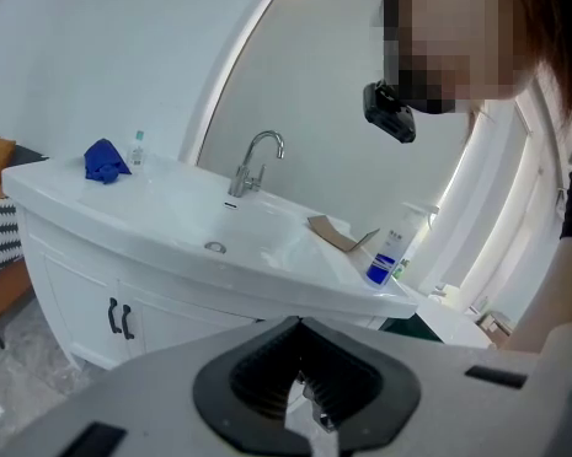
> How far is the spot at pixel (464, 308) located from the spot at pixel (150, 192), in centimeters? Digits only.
271.7
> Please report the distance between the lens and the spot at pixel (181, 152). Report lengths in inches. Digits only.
26.1
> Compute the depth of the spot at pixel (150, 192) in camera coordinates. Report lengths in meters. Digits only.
0.472
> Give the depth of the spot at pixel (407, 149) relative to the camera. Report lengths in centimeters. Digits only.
93.3
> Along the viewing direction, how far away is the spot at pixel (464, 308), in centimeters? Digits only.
143.1
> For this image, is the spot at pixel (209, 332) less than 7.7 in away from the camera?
No
